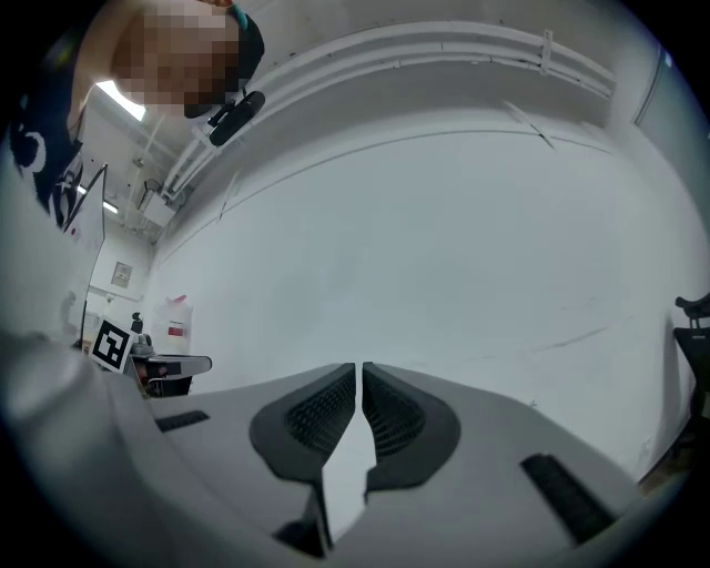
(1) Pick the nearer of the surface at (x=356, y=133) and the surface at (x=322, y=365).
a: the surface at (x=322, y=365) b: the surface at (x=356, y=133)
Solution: a
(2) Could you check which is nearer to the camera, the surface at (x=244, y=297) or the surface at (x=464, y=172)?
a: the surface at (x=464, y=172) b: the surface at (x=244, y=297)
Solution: a
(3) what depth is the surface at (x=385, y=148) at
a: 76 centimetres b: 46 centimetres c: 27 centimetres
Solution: a
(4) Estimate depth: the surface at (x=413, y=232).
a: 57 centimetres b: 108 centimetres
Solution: a
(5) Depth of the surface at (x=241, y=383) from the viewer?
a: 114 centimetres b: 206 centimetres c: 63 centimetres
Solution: c
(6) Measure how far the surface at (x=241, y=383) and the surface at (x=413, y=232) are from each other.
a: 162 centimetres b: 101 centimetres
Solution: b
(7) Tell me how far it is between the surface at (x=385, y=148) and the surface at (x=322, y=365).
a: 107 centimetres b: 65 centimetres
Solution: a
